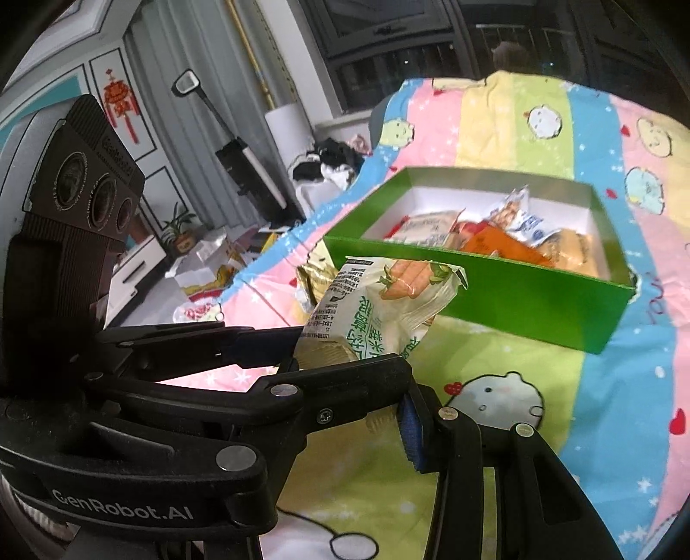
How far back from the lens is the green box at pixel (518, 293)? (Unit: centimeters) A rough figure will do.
16 centimeters
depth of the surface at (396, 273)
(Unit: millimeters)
120 millimeters
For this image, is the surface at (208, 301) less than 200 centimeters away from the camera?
yes
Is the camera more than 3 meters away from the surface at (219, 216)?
no
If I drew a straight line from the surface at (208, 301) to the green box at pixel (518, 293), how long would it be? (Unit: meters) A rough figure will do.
0.83 meters
